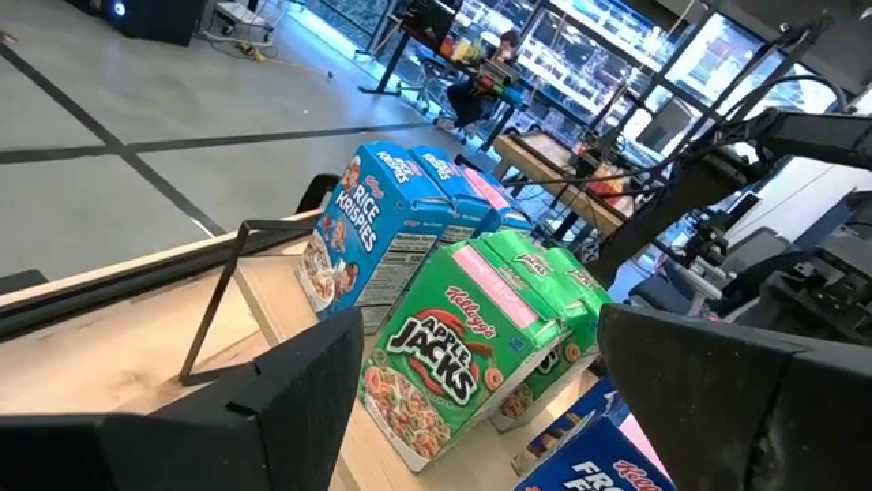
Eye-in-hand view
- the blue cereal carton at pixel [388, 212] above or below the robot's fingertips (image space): Above.
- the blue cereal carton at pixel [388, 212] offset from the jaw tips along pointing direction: 17 centimetres.
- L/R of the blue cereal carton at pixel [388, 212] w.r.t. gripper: Left.
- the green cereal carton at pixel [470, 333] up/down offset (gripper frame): 7 centimetres down.
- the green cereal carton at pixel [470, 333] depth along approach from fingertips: 11 centimetres.
